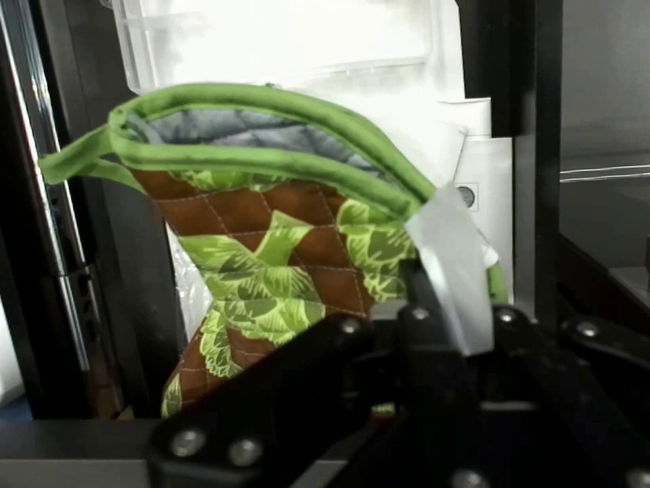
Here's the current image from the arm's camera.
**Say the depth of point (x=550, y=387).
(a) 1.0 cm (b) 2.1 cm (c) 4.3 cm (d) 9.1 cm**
d

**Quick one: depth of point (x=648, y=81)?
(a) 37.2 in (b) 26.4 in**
a

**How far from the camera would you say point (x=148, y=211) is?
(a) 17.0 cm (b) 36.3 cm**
b

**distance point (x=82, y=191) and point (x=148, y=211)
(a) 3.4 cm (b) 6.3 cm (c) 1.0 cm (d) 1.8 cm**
b

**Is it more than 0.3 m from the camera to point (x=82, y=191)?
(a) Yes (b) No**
a

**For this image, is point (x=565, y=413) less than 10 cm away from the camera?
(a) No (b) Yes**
b

